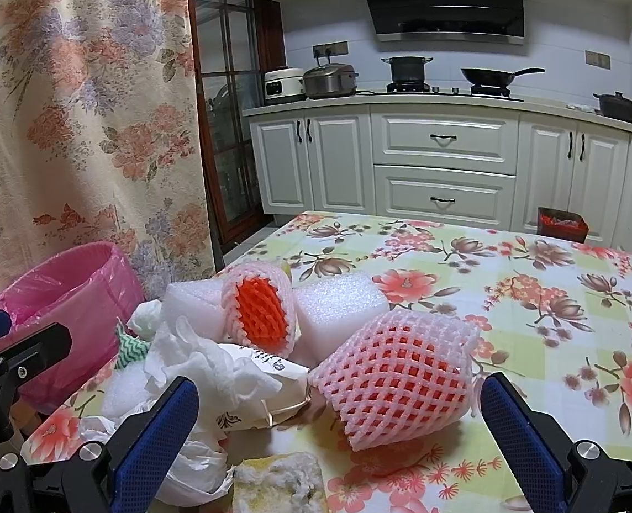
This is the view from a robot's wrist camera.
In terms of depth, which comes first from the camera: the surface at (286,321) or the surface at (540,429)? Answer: the surface at (540,429)
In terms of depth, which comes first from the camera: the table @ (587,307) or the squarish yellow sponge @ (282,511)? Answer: the squarish yellow sponge
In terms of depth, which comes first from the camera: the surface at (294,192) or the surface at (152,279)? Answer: the surface at (152,279)
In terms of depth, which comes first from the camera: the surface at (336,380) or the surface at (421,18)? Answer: the surface at (336,380)
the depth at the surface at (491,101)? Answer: around 129.6 centimeters
